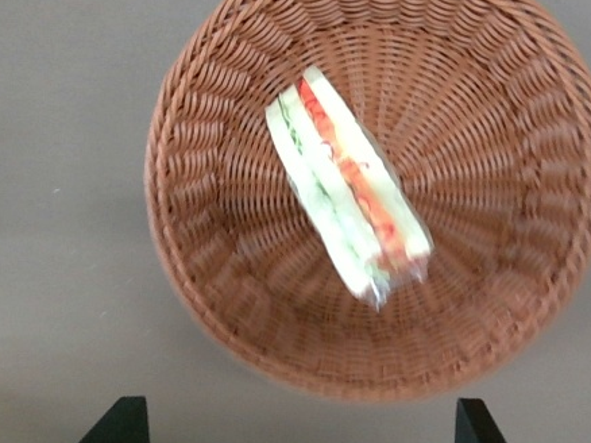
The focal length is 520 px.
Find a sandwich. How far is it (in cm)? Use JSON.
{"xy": [350, 191], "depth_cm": 29.3}
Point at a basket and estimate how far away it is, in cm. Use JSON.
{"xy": [517, 246], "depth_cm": 37.5}
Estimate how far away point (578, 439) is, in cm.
43.9
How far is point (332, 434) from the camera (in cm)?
43.4
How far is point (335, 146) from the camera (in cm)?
31.0
